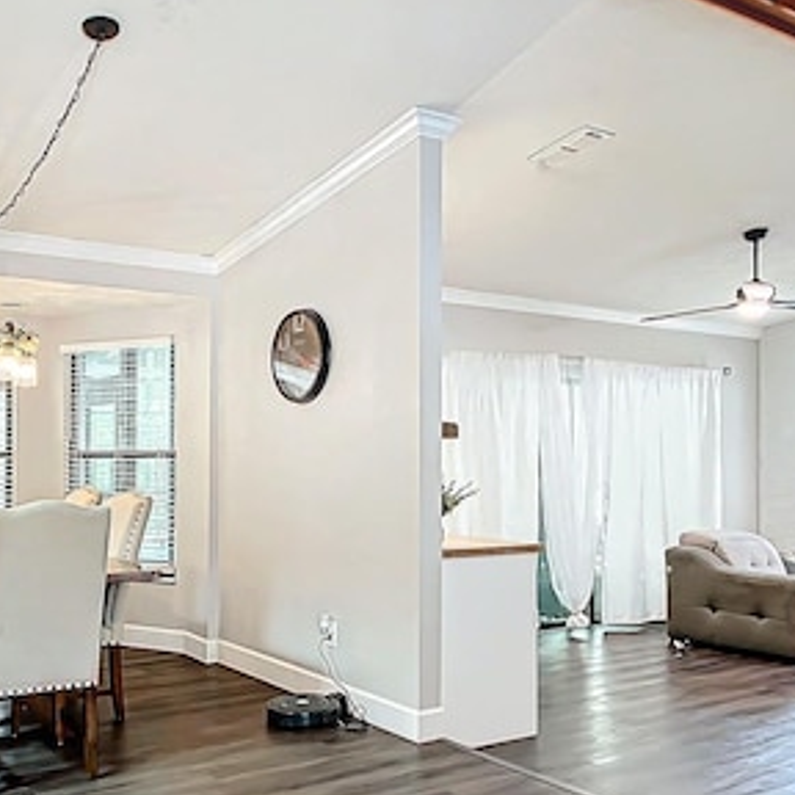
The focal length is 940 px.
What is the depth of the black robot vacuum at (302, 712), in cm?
439.3
